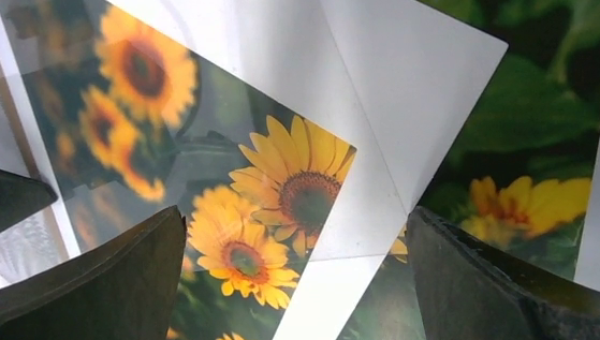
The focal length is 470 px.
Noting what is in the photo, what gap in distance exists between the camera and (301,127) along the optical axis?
0.531 feet

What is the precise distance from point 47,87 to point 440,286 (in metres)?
0.22

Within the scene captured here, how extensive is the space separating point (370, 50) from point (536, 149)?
0.174 ft

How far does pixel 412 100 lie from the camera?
13.6 centimetres

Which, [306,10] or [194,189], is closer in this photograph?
[306,10]

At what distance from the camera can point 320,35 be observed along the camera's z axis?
5.63 inches

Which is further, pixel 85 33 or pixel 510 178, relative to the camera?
pixel 85 33

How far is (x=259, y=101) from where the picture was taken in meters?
0.17

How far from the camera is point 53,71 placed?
0.23m

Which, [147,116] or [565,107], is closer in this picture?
[565,107]

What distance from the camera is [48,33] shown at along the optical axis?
0.716 ft

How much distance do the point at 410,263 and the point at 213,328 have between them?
0.14m

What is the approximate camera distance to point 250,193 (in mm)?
189

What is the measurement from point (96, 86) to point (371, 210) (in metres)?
0.14

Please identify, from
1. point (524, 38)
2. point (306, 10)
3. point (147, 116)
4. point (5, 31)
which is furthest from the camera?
point (5, 31)

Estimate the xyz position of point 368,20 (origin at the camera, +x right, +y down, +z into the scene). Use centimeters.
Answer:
(2.0, -4.3, 13.3)

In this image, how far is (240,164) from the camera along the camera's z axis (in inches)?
7.29

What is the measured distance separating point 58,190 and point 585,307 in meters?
0.28

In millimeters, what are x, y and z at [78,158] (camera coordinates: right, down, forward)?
(-120, -7, 250)

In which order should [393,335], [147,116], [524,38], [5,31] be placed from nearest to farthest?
1. [524,38]
2. [393,335]
3. [147,116]
4. [5,31]

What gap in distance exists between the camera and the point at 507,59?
0.12 metres

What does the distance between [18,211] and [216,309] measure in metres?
0.14

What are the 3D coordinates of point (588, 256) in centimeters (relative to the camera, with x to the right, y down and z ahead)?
(8.0, 2.4, 12.8)
